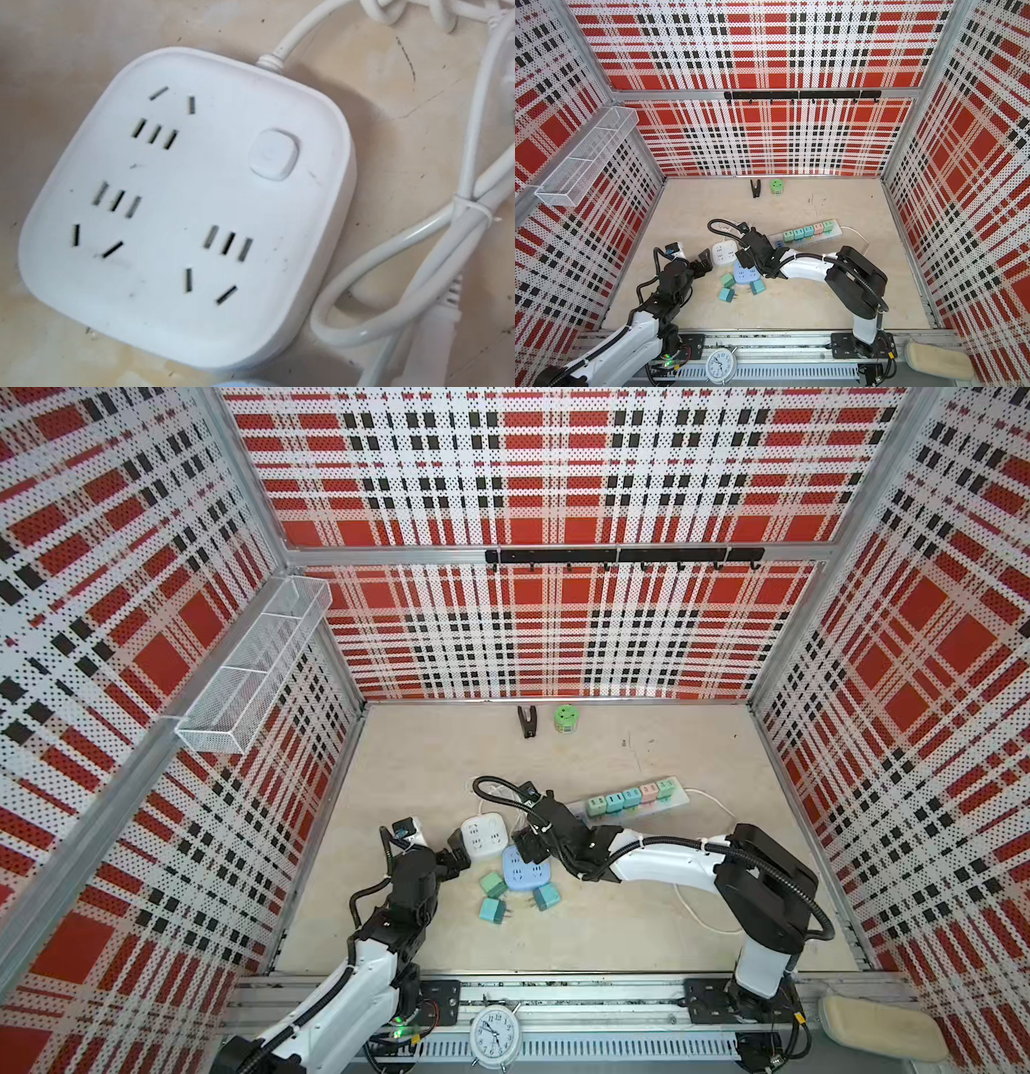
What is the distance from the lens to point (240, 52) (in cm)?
23.7

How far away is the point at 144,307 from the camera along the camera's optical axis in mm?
177

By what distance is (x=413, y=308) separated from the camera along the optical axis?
0.149 metres

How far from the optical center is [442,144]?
7.76 inches

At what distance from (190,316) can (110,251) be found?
0.115ft

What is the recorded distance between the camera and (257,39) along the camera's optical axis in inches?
9.34

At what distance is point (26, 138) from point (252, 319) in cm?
13.8

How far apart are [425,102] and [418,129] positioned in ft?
0.042

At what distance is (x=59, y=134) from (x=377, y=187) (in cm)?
13.8

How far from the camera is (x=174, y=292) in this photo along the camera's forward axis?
0.176 metres

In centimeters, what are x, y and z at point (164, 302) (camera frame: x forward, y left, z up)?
(17.5, 2.6, -3.2)

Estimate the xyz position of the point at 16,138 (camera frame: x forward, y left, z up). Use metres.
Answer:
(0.251, 0.096, 0.023)

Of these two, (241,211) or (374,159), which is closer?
(241,211)

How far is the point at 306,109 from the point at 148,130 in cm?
5.7

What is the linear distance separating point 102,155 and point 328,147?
0.080 m

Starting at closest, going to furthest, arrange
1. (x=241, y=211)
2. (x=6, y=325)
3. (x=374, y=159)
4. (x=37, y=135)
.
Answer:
(x=241, y=211)
(x=374, y=159)
(x=6, y=325)
(x=37, y=135)

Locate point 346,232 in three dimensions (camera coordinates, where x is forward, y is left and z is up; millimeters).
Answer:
(197, -36, -14)

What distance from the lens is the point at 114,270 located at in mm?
184

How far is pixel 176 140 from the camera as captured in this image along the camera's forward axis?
0.636ft

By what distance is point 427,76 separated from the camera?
0.683 feet

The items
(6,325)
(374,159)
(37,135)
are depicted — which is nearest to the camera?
(374,159)

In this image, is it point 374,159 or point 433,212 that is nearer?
point 433,212

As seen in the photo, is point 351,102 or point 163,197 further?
point 351,102
